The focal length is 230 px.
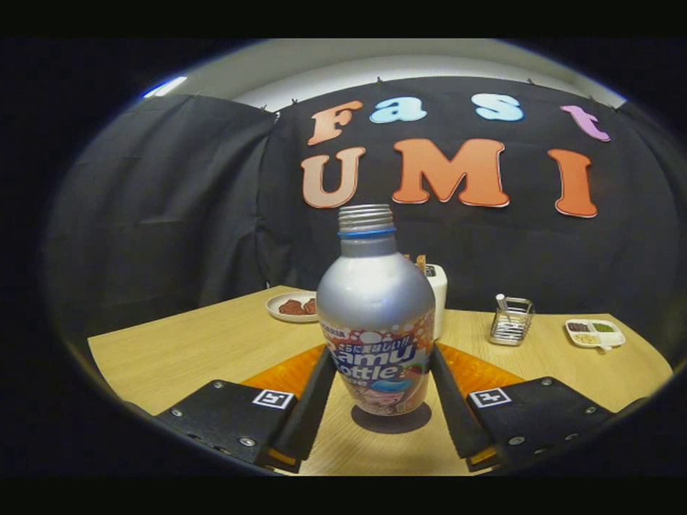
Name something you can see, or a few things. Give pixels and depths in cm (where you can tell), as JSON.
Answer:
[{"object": "silver aluminium bottle", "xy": [377, 300], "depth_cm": 10.2}, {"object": "wooden table", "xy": [198, 343], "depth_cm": 40.0}, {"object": "small divided dish", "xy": [595, 332]}, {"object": "white cup", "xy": [439, 290]}, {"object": "wire holder", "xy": [512, 322]}, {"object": "orange coaster", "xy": [484, 372], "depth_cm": 9.0}]

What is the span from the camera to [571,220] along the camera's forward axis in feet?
1.488

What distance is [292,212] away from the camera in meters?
0.965

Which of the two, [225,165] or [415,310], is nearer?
[415,310]

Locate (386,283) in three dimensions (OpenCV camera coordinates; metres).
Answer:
(0.019, 0.014, 0.105)

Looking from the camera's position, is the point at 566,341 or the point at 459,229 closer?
the point at 566,341

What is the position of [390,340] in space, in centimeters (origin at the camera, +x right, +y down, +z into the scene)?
(2.1, 4.5, 10.4)

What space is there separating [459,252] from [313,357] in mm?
664

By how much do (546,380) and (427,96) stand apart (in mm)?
936

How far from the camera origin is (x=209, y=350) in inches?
14.90

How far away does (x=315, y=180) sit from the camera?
88.7 cm

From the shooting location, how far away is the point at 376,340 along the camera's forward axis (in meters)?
0.104

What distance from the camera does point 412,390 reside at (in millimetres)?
120

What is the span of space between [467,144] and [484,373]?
76.4cm

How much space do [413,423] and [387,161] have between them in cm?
81.4

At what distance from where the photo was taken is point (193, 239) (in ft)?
2.621

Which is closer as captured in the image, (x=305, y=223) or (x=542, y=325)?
(x=542, y=325)

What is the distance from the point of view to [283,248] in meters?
0.976
